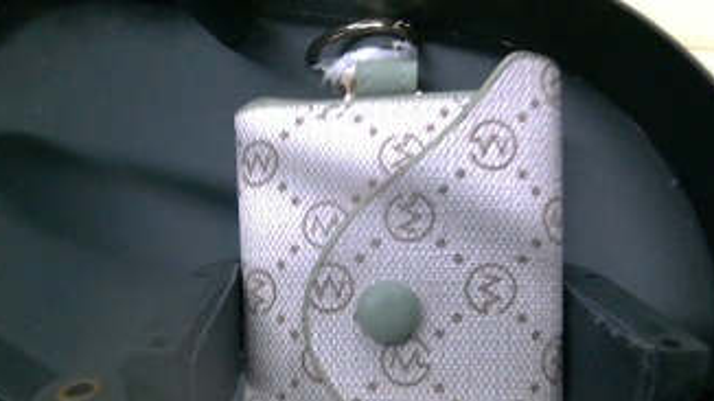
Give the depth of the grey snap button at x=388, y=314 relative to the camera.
7.8 centimetres
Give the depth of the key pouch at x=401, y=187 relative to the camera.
7.9 centimetres
